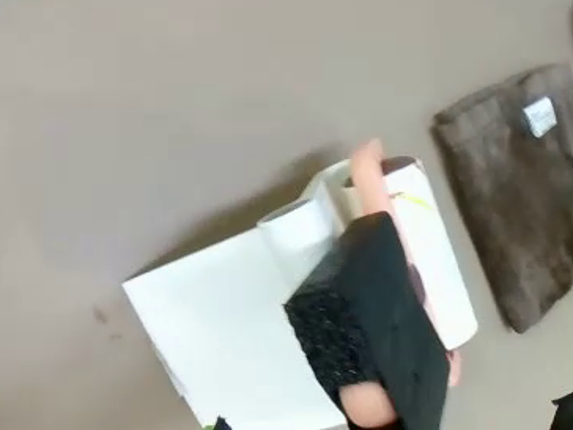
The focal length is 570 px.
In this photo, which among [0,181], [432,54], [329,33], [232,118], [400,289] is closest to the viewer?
[400,289]

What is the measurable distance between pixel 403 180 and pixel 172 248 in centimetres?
12.1

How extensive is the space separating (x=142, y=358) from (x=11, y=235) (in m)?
0.09

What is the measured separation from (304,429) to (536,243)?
0.755ft

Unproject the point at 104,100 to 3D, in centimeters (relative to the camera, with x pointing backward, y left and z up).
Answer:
(-27.6, 9.2, 5.8)

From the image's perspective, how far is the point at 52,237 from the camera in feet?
0.86

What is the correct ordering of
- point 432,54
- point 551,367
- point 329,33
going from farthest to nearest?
point 551,367, point 432,54, point 329,33

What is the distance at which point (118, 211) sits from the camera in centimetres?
27.7

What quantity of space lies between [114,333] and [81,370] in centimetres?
2.5

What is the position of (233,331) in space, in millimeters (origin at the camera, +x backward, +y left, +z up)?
(-258, 25, -53)

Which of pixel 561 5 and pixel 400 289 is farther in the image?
pixel 561 5

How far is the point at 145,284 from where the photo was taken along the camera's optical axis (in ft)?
0.88

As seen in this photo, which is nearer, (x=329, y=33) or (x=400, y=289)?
(x=400, y=289)

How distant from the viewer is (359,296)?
6.62 inches

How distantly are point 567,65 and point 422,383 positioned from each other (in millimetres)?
346

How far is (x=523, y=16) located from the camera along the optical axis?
41.8 cm

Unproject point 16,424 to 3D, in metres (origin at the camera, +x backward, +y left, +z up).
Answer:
(-0.244, 0.133, -0.099)

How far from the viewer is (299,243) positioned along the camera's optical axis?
22.1 centimetres

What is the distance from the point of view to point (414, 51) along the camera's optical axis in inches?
14.32

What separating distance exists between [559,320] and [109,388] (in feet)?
1.10

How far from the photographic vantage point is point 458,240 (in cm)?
36.9

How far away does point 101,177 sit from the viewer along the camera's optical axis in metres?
0.27

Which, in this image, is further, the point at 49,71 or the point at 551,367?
the point at 551,367
